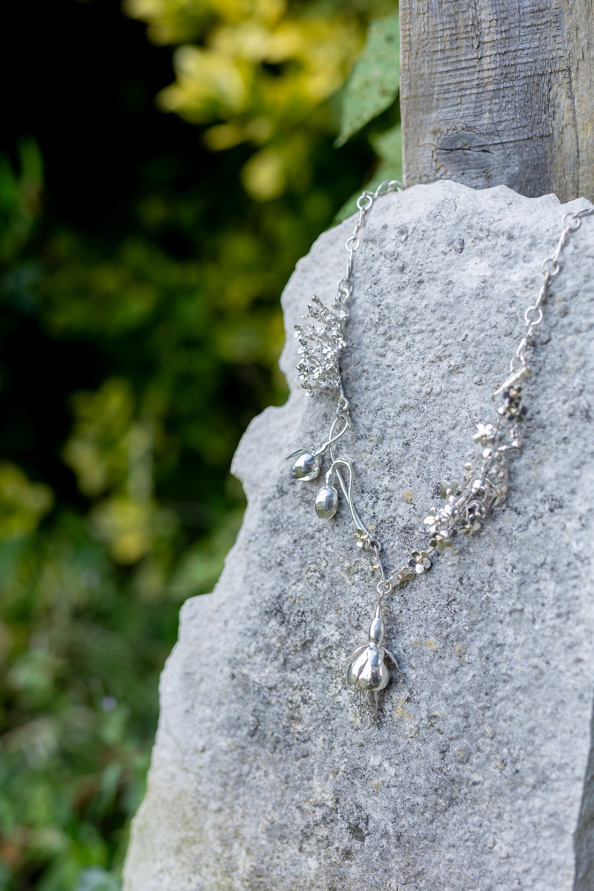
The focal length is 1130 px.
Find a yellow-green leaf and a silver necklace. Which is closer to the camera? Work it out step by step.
Yellow-green leaf: at (372, 78), depth ~ 46.3 cm
Silver necklace: at (456, 492), depth ~ 36.8 cm
Depths: 36.8 < 46.3
Answer: silver necklace
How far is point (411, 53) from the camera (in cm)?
40.8
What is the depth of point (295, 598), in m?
0.397
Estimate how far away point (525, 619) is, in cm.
35.4
